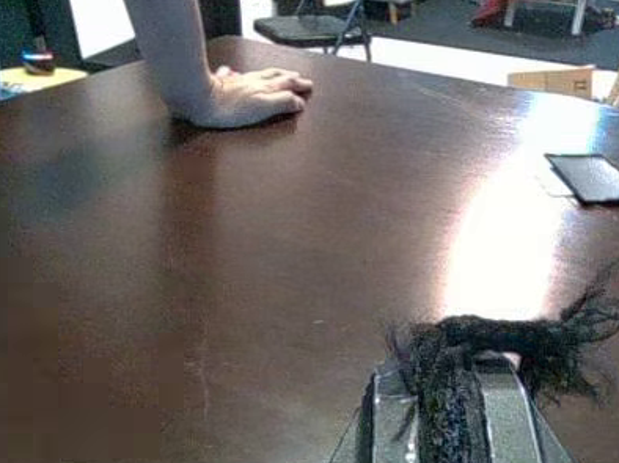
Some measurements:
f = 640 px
### What's the depth to the spot at pixel (572, 225) in cm? Roughly is fine. Answer in a sentence.
Measured from the camera, the spot at pixel (572, 225) is 43 centimeters away.

### Find the distance between the spot at pixel (113, 132) and the camera. (Unit: cm) Roughly is fine. Answer in a sentence.
The estimated depth of the spot at pixel (113, 132) from the camera is 58 centimeters.

### For this image, is the camera closer to the spot at pixel (494, 444) or not, when compared with the spot at pixel (564, 121)?
yes

### How much distance separates the camera from the spot at pixel (525, 182) in cm? Roughly is fine. Answer in a sentence.
The camera is separated from the spot at pixel (525, 182) by 49 centimeters.

### The spot at pixel (282, 405) is how far from the camera in cm? Roughly is fine. Answer in a sentence.
The camera sees the spot at pixel (282, 405) at a depth of 27 centimeters.

### How far does the camera sit from the spot at pixel (54, 352) in cm? Roughly is fine. Answer in a sentence.
The scene depth at the spot at pixel (54, 352) is 31 centimeters.

### Measure the straight-line distance from the spot at pixel (494, 444) to the spot at pixel (564, 121). (Unit: cm) Roughly is fine. Answer in a sentence.
The 3D distance between the spot at pixel (494, 444) and the spot at pixel (564, 121) comes to 59 centimeters.

### What's the length of the vector from the spot at pixel (525, 182) to the spot at pixel (113, 132) in cm? Roughly is fine. Answer in a sentence.
Measured in 3D, the distance from the spot at pixel (525, 182) to the spot at pixel (113, 132) is 35 centimeters.

